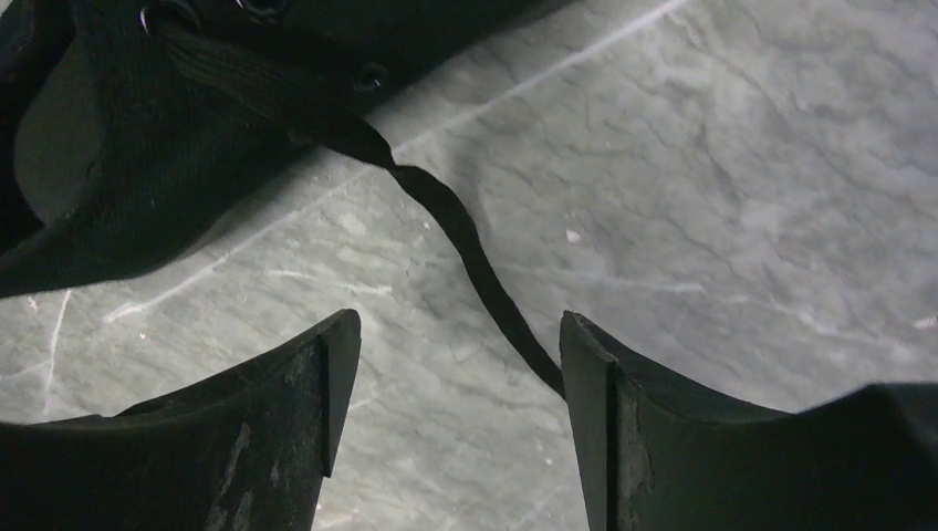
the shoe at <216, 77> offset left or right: left 4 cm
